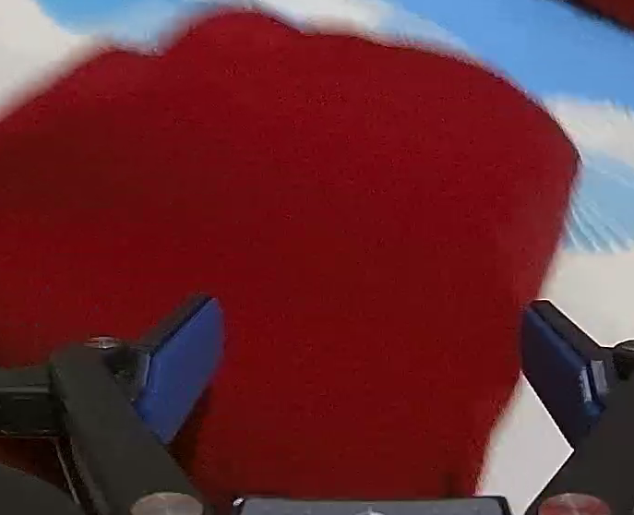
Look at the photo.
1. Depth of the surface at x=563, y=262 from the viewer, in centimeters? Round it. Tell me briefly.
From the viewpoint of this photo, the surface at x=563, y=262 is 37 cm away.
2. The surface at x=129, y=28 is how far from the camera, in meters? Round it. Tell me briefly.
The surface at x=129, y=28 has a depth from the camera of 0.45 m.
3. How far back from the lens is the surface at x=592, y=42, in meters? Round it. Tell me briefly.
The surface at x=592, y=42 has a depth from the camera of 0.67 m.
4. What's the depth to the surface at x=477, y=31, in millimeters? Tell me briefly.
From the lens, the surface at x=477, y=31 is about 613 mm away.
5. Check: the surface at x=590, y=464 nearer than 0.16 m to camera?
yes
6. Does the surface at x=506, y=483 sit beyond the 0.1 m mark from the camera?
yes
